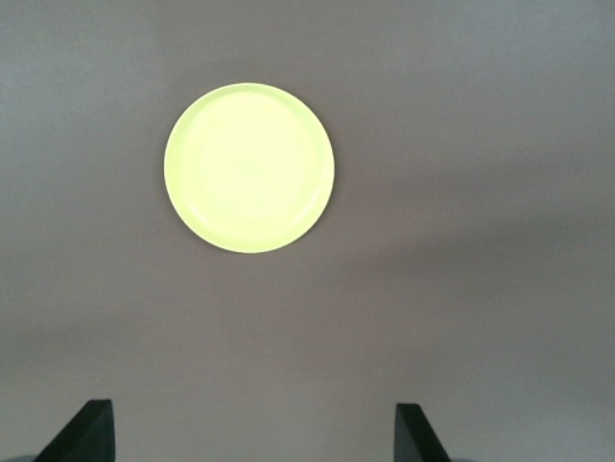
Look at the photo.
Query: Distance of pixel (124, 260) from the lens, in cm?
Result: Roughly 54.5 centimeters.
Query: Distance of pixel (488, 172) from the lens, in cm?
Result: Roughly 56.1 centimeters.
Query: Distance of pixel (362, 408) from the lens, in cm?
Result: Roughly 62.0 centimeters.
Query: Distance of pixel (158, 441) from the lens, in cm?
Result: Roughly 60.5 centimeters.
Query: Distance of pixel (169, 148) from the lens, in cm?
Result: Roughly 50.8 centimeters.
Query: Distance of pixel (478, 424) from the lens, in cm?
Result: Roughly 64.1 centimeters.
